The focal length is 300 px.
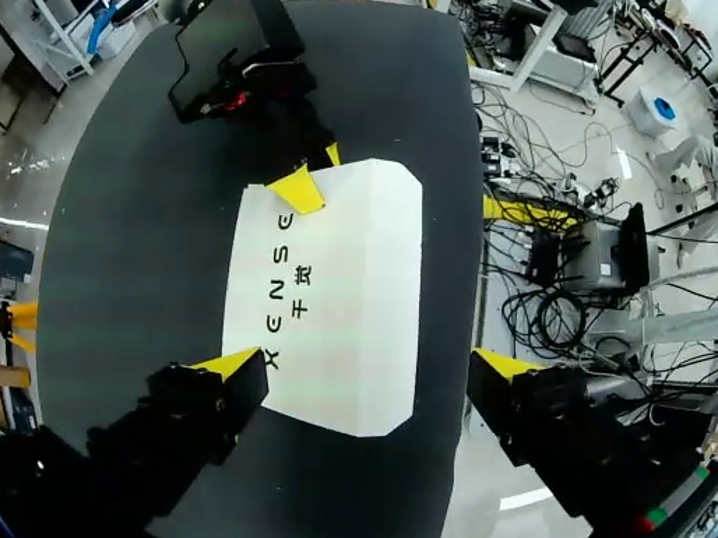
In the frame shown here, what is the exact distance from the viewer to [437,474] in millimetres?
251

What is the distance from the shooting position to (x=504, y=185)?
1092 mm

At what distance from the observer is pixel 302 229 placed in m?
0.212

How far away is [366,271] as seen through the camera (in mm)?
183

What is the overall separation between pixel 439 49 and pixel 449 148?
19.6 centimetres

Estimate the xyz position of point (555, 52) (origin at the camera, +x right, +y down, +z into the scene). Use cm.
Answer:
(98.6, -106.9, 92.8)

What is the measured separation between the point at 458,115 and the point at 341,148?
15.8cm

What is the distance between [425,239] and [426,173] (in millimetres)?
76

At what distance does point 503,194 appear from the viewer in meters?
1.075

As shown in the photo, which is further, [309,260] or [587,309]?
[587,309]

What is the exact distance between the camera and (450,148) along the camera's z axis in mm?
312

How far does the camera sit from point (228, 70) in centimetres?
14.0

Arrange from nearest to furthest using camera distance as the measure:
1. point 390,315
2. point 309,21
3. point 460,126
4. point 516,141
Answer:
point 390,315, point 460,126, point 309,21, point 516,141

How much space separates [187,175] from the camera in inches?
12.17

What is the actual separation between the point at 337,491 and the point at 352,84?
48.3 cm

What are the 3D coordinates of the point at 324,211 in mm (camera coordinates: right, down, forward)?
(-24, -40, 205)

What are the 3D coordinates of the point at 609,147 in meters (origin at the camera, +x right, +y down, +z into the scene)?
(1.505, -0.696, 1.175)

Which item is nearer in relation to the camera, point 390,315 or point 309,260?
point 390,315

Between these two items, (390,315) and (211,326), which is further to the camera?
(211,326)

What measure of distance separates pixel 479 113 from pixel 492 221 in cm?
58.5

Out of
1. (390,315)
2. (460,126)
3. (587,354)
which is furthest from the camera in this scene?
(587,354)

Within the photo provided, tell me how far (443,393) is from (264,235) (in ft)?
0.733

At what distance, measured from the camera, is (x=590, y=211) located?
3.520ft
